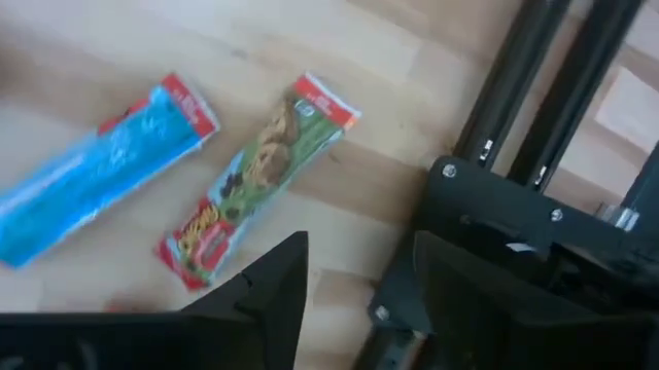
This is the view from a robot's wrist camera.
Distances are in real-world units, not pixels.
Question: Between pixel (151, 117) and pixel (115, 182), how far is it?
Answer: ~4.1 centimetres

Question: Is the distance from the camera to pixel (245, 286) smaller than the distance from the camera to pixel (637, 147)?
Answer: yes

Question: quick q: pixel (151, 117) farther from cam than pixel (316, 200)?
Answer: no

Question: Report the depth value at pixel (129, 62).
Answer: ~17.8 centimetres

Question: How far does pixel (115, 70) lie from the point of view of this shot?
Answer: ~17.7 centimetres

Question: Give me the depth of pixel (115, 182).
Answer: ~18.1 centimetres

